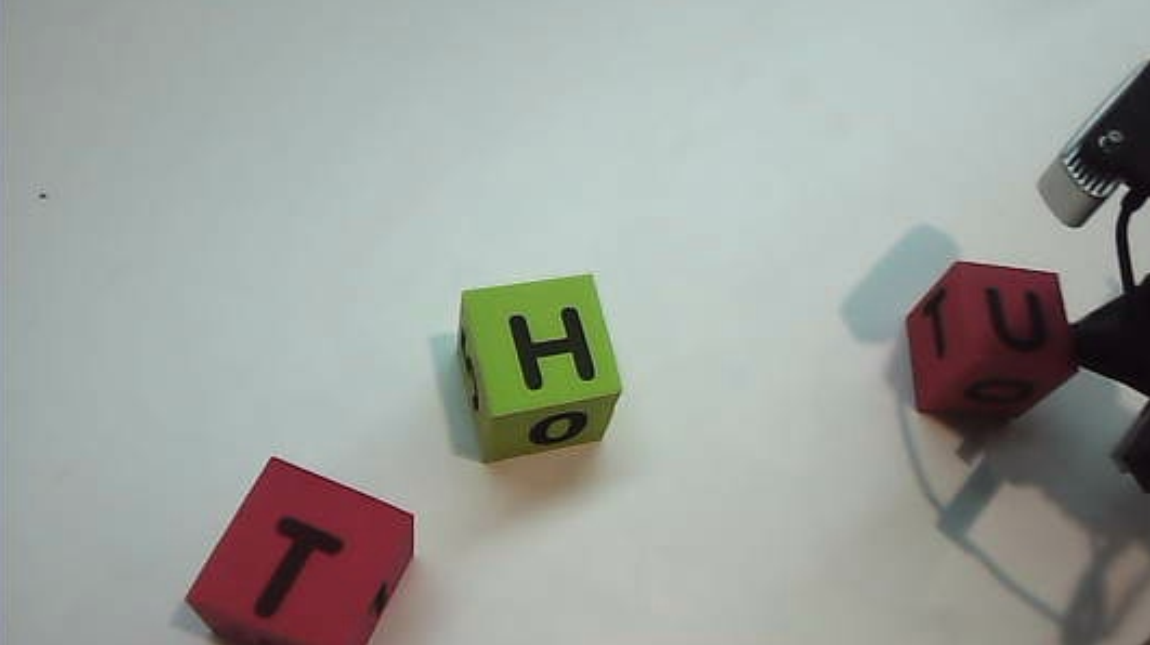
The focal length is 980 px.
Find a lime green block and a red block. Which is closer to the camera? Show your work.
Lime green block: at (540, 366), depth ≈ 35.9 cm
Red block: at (992, 351), depth ≈ 41.1 cm
Comparison: 35.9 < 41.1
Answer: lime green block
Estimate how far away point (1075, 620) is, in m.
0.429
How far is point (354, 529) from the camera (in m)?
0.320
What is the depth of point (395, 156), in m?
0.438
